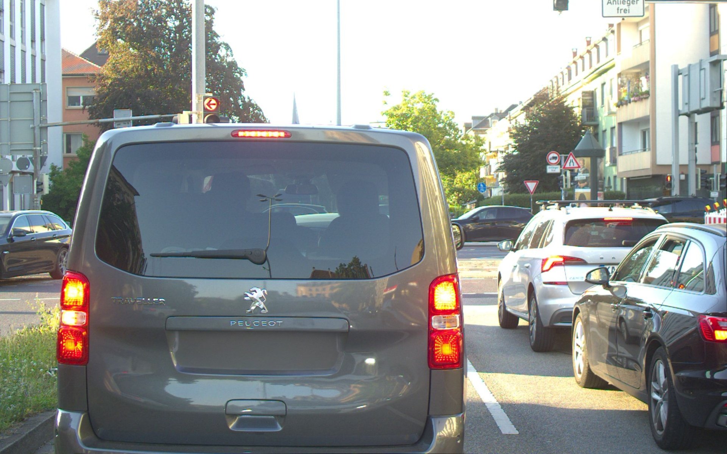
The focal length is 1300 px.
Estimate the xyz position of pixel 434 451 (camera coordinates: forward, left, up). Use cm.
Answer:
(548, -31, -96)

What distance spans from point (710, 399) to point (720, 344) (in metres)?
0.34

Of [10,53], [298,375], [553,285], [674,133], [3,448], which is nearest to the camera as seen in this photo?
[298,375]

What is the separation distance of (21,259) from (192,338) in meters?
20.8

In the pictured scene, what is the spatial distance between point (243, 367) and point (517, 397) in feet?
17.9

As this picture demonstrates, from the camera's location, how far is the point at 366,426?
216 inches

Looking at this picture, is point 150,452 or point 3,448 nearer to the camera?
point 150,452

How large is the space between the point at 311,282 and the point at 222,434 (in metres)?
0.74

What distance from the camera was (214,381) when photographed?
217 inches

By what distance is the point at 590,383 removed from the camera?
1081cm

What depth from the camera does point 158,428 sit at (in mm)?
5508

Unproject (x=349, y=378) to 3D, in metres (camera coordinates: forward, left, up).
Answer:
(5.49, 0.05, -0.66)

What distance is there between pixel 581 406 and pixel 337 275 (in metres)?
5.12

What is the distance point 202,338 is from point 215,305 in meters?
0.15

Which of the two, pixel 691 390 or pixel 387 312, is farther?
pixel 691 390

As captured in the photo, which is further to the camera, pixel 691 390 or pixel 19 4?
pixel 19 4

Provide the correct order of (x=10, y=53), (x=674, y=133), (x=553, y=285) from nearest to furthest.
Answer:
(x=553, y=285) < (x=674, y=133) < (x=10, y=53)

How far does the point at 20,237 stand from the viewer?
25315mm

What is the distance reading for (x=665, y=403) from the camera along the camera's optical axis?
27.3 feet

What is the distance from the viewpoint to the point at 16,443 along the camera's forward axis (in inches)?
308

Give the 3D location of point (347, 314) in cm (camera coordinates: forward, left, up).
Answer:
(549, 6, -39)

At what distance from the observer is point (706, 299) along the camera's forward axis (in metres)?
8.00

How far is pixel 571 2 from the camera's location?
865 inches
